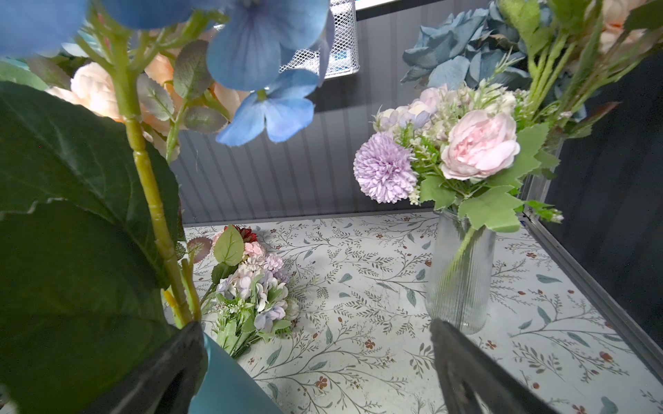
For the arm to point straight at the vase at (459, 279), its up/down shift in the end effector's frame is 145 millimeters down.
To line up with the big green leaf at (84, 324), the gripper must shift left.
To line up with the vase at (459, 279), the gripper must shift right.
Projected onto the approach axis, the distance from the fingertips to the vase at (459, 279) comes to 175 millimeters.
